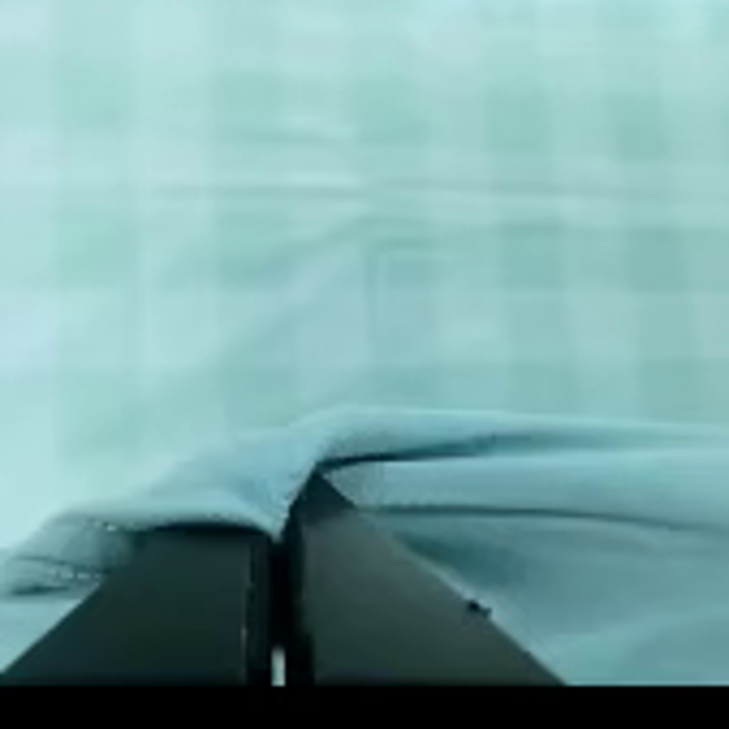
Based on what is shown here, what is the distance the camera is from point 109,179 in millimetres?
491

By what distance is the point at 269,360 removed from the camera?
50.0 cm

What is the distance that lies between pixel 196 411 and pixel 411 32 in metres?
0.240

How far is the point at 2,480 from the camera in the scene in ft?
1.481

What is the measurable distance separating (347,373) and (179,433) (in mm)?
89

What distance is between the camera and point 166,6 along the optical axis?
51.6cm

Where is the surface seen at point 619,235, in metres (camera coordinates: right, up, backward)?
(0.139, 0.071, -0.577)

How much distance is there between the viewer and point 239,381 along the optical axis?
49.3 centimetres

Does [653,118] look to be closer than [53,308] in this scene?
No

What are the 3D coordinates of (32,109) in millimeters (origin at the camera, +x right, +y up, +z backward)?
(-159, 122, -485)

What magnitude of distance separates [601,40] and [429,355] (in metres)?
0.219

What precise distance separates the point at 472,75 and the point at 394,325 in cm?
15.1

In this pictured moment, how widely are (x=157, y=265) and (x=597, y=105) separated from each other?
0.879 feet

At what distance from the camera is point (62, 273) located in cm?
47.5

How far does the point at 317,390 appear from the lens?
0.505 m

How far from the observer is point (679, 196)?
1.950 feet

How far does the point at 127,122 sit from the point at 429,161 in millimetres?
158

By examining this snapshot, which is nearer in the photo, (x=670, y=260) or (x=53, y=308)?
(x=53, y=308)

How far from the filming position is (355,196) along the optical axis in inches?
20.89

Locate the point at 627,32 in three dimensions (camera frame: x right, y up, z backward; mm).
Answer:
(151, 192, -604)
